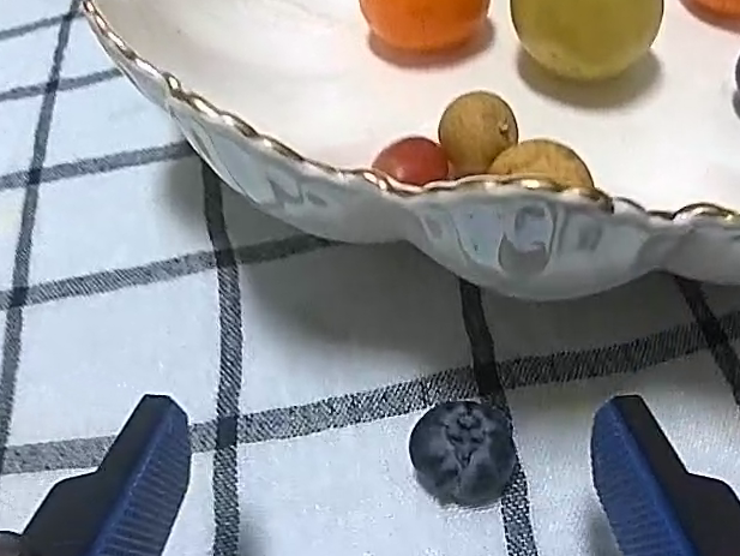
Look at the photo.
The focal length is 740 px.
[request] If a horizontal line sweeps down the photo from its top edge, which would it touch first, the small brown fruit at x=474, y=129 or the blueberry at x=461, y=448?
A) the small brown fruit B) the blueberry
[reply] A
[request] If the photo is cropped starting at the lower edge, would the small brown fruit at x=474, y=129 be removed before the blueberry?
A) yes B) no
[reply] B
